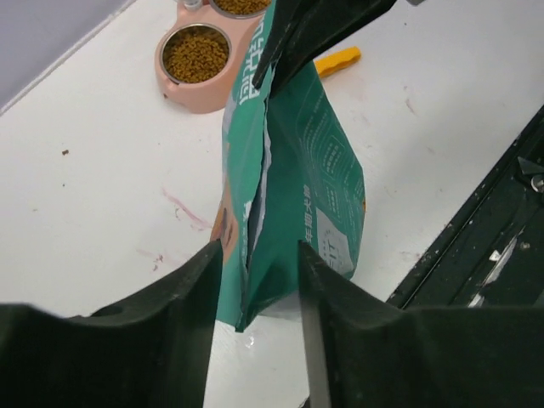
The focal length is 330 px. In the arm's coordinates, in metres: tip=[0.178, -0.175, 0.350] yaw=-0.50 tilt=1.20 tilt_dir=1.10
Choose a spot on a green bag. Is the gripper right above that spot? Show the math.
Green bag: pixel (293, 186)
Going straight down, the gripper lands at: (261, 252)
Error right in the image ≈ 0.016 m
Error up in the image ≈ 0.042 m
Image right, in the arm's axes = (cos(yaw), sin(yaw)) = (cos(-0.50), sin(-0.50)) = (0.878, -0.479)
Image up, in the arm's axes = (-sin(yaw), cos(yaw)) = (0.479, 0.878)
Move = error right * image right + error up * image up = 0.016 * (0.878, -0.479) + 0.042 * (0.479, 0.878) = (0.034, 0.029) m
Target = tip + move = (0.178, -0.175) + (0.034, 0.029) = (0.212, -0.146) m
Distance to move = sqrt(0.034^2 + 0.029^2) = 0.045 m
Lined up (within 0.02 m)? 0.045 >= 0.02, so no
